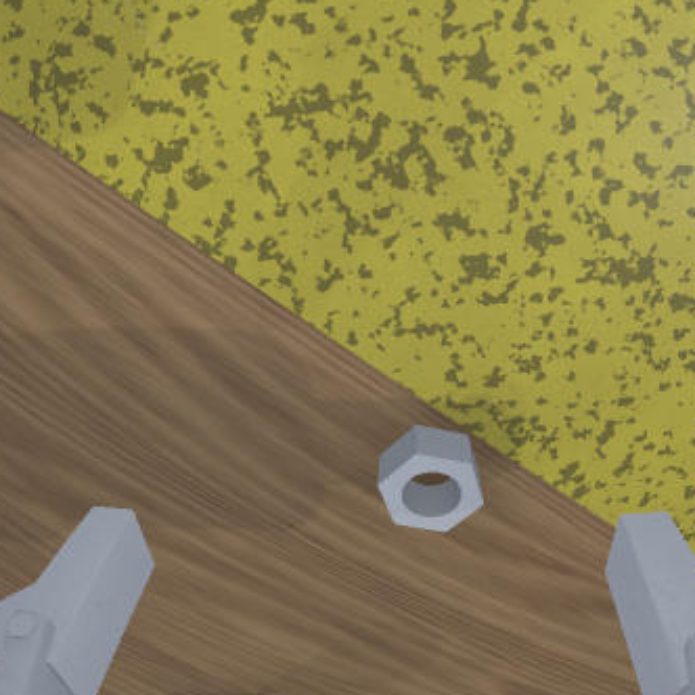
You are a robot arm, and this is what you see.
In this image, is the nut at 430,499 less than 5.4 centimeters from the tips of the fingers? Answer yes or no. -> yes
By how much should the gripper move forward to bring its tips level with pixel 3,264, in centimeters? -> 2.8 centimeters
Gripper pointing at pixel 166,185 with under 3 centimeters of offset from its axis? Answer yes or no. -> no
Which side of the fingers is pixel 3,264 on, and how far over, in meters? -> left by 0.080 meters
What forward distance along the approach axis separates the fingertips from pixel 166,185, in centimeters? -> 2.9 centimeters
